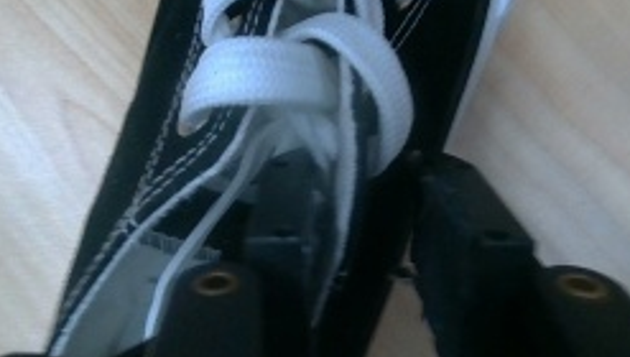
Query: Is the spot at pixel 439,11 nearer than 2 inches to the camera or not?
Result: no
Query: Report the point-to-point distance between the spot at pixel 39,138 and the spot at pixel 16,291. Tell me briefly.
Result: Around 1.8 inches.
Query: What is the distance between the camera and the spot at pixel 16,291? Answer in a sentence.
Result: I'd estimate 6.2 inches.
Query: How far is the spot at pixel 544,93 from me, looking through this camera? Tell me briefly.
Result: Close to 6.7 inches.
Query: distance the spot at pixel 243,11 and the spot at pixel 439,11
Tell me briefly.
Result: About 1.8 inches.
